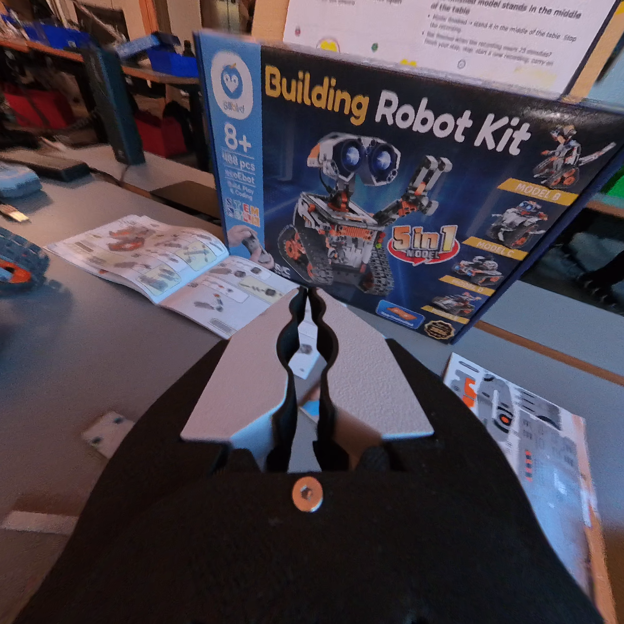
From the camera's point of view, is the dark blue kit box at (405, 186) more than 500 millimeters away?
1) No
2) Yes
1) No
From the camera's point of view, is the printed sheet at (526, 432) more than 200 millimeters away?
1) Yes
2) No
1) Yes
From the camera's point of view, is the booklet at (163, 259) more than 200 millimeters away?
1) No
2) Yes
2) Yes
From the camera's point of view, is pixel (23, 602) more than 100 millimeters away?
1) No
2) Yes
2) Yes
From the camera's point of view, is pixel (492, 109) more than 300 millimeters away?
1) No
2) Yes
1) No
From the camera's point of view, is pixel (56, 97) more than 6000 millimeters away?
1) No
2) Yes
1) No
